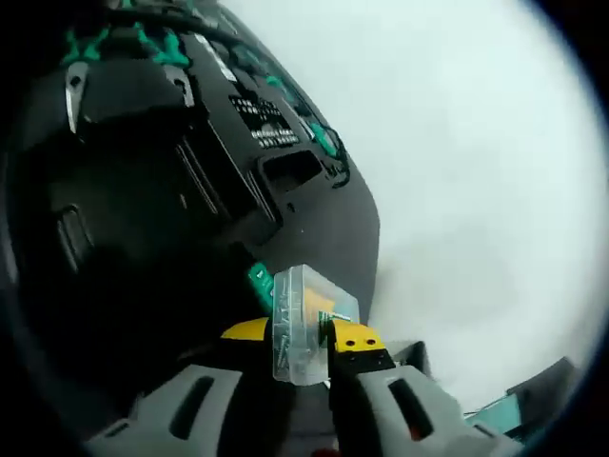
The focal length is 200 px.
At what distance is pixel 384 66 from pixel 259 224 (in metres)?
0.60

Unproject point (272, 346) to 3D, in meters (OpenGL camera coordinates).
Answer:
(-0.015, -0.058, -0.085)

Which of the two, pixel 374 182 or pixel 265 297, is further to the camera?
pixel 374 182

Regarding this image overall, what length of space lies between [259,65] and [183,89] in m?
0.19

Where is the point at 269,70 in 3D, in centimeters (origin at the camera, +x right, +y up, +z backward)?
(-5.3, 25.6, -25.3)

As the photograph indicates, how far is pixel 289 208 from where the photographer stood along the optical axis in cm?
13.0

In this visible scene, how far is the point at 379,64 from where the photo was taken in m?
0.40

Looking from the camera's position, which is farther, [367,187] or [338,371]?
[367,187]

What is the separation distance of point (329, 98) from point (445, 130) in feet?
1.17

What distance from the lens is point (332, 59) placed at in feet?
1.46

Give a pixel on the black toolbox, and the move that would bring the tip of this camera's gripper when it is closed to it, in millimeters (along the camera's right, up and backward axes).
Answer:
(162, 189), offset (-87, 76, 40)

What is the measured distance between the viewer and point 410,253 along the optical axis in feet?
2.00

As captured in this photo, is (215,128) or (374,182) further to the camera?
(374,182)

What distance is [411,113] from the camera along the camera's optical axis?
1.435 ft

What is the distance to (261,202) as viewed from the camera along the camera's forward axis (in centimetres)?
11.5

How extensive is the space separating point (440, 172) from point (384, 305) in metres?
0.55

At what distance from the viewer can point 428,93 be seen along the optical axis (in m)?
0.39

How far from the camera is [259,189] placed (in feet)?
0.39
